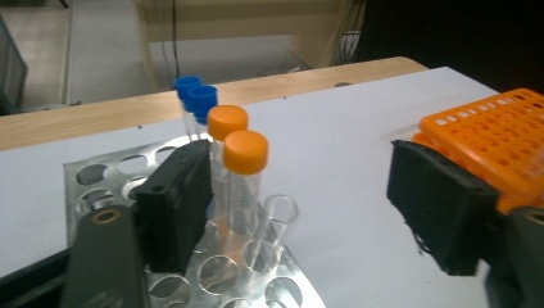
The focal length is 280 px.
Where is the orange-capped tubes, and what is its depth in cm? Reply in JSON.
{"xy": [240, 167], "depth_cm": 12.3}
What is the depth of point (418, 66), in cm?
61.5
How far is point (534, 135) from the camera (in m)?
0.315
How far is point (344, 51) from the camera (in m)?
1.864
